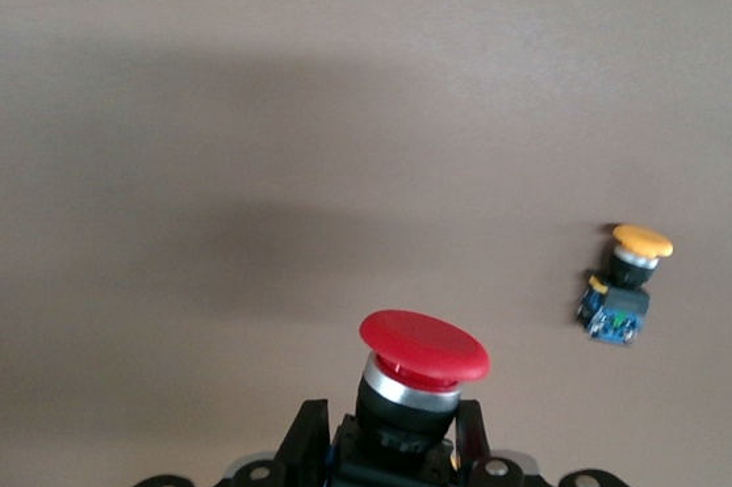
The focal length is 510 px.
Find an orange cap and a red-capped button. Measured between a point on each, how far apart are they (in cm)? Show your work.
Orange cap: pixel (627, 275), depth ≈ 32.9 cm
Red-capped button: pixel (423, 345), depth ≈ 14.5 cm
Difference across the image ≈ 13.2 cm
Depth difference = 32.9 - 14.5 = 18.4 cm
Straight-line distance = √(difference across the image² + depth difference²) = √(13.2² + 18.4²) = 22.6 cm
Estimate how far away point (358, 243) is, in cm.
33.5
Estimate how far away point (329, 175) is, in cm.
31.9
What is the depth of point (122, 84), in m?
0.293
